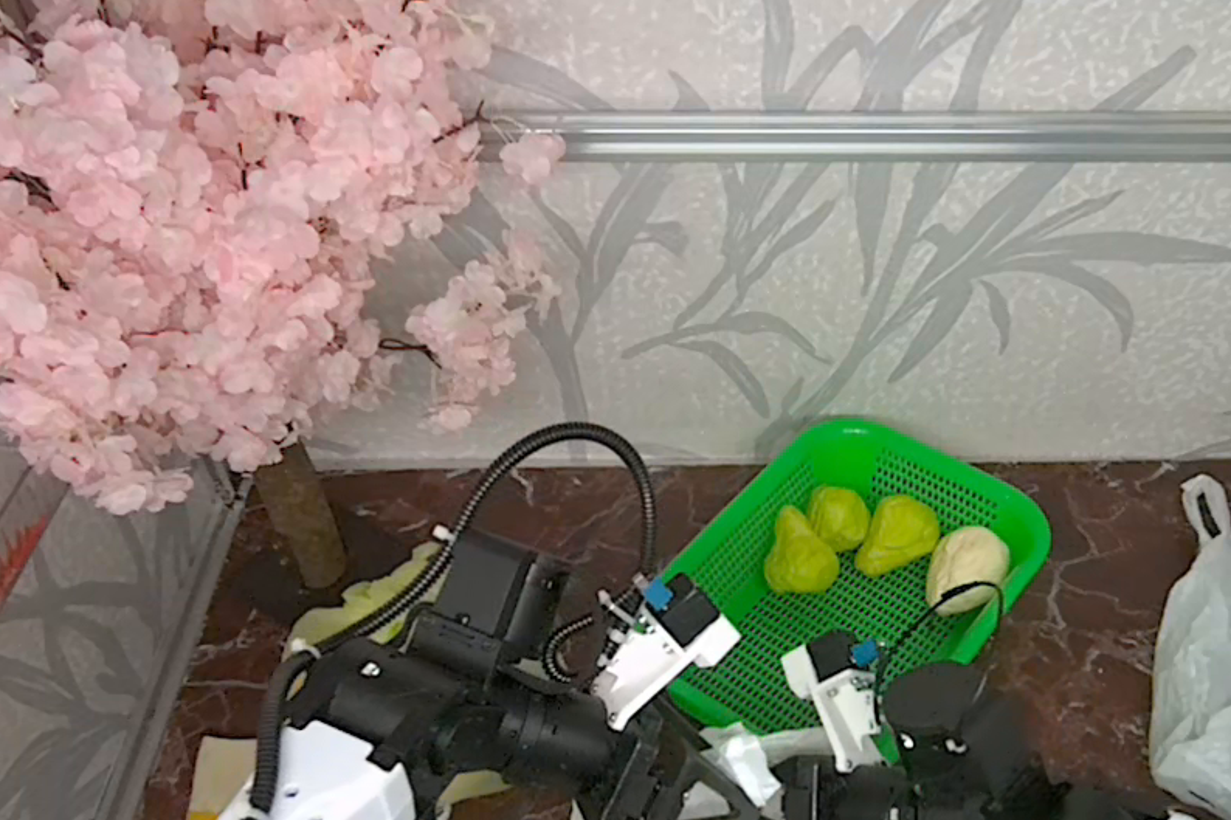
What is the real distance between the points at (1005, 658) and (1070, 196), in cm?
42.8
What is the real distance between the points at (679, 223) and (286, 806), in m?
0.716
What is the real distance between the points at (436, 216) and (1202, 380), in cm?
80.6
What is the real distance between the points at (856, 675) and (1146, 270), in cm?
60.9
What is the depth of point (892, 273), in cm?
110.0
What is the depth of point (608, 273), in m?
1.093
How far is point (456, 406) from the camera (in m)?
0.948
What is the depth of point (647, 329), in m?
1.149
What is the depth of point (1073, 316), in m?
1.137
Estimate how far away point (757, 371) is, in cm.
118.5
